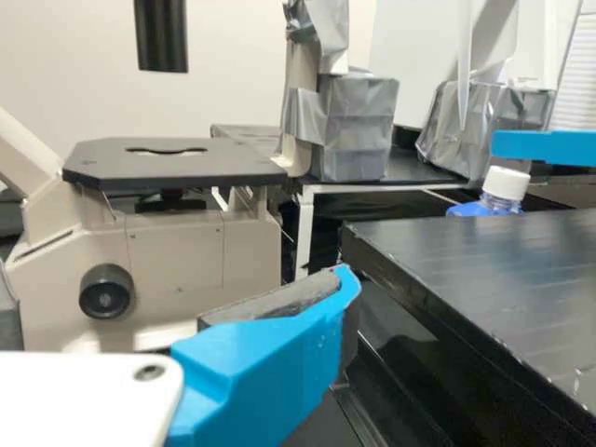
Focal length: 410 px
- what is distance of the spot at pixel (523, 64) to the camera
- Maybe 51.5 cm.
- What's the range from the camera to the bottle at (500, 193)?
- Estimated at 42.1 cm.
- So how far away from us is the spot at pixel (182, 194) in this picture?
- Depth: 42.7 cm.
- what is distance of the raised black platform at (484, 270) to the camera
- It's about 26.8 cm away.
